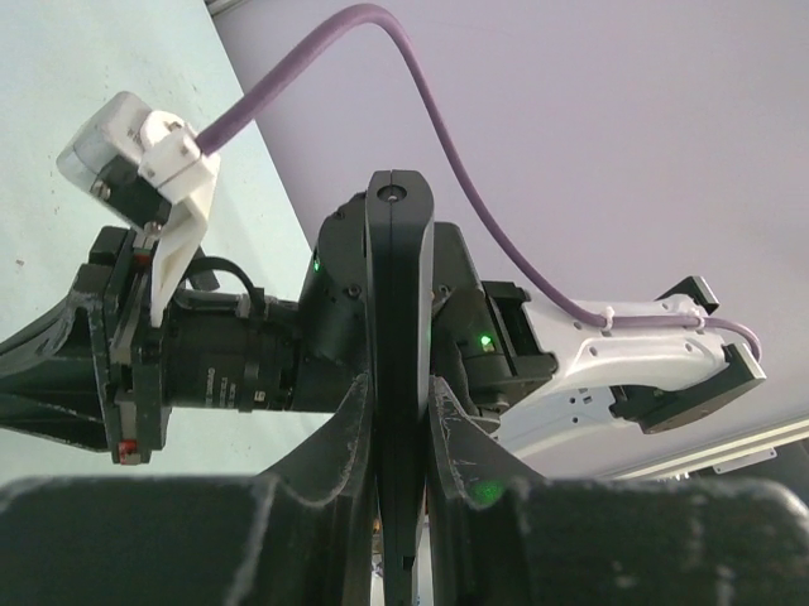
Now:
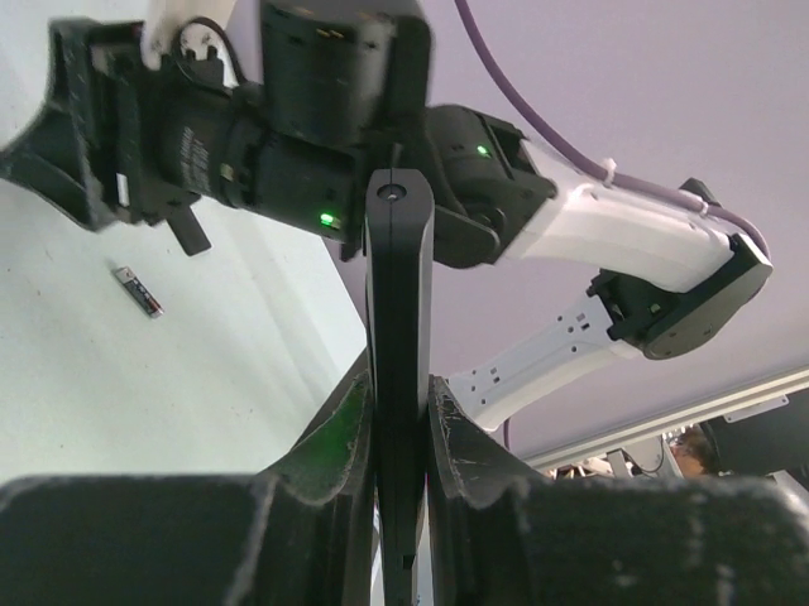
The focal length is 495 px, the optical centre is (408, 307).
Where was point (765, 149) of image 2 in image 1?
[749, 210]
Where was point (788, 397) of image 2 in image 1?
[776, 449]
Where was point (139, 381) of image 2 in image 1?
hidden
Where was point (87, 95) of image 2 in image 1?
moved
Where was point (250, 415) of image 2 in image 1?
[249, 452]
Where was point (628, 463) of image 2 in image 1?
hidden
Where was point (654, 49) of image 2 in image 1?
[644, 115]
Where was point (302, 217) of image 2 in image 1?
moved
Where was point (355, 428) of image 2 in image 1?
on the gripper
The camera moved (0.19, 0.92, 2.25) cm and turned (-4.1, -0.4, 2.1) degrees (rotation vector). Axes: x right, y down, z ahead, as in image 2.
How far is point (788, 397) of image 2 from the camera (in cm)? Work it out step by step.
In image 1: (776, 449)
Lens distortion: small
With the camera's turn undone = (776, 449) rotated by (4.1, 0.4, -2.1) degrees = (779, 399)
Disparity in x = 779 − 788 = -9 px, too small to triangulate
Depth by eye ≈ 89.0 cm
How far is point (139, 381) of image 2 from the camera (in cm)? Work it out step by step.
In image 1: hidden, so can't triangulate
Depth by eye ≈ 33.1 cm
